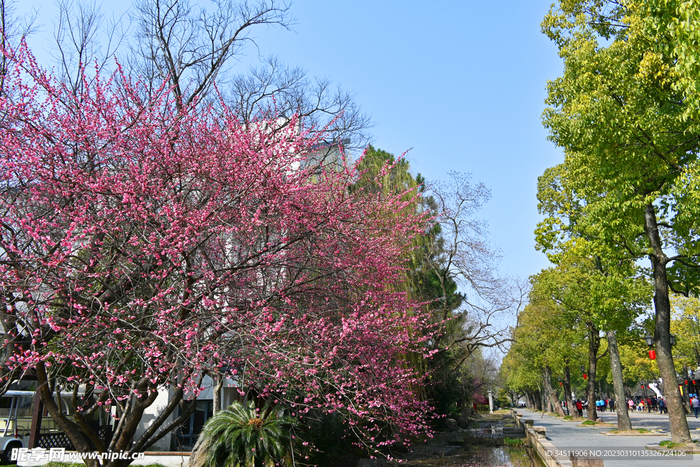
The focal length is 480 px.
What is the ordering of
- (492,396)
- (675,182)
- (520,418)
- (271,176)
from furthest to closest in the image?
(492,396) → (520,418) → (675,182) → (271,176)

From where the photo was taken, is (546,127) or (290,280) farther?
(546,127)

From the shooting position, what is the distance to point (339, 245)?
299 inches

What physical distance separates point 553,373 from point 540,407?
57.6 ft

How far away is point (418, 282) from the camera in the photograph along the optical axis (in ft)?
54.5

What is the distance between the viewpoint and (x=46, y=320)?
218 inches

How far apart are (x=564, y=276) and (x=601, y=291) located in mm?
6960

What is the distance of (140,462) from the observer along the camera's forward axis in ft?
45.6

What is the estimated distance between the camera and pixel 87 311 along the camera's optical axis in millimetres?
6465

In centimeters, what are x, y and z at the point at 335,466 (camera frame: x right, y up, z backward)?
(-38, -630, -1292)

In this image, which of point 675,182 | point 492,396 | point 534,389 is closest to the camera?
point 675,182

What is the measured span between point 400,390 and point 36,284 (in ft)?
20.3

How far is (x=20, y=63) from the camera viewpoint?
6816mm

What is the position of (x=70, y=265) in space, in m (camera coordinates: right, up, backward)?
(-3.70, -0.43, -6.33)

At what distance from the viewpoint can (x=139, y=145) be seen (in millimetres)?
7012

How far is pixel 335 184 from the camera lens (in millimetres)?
7945

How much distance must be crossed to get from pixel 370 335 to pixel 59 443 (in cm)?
1146

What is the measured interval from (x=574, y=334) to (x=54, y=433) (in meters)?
22.7

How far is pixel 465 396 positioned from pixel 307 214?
72.0 feet

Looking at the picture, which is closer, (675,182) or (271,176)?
(271,176)

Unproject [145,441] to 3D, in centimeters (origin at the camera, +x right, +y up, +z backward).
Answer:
(-322, -327, -752)

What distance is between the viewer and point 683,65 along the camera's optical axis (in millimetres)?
6887

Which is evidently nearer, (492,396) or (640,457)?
(640,457)
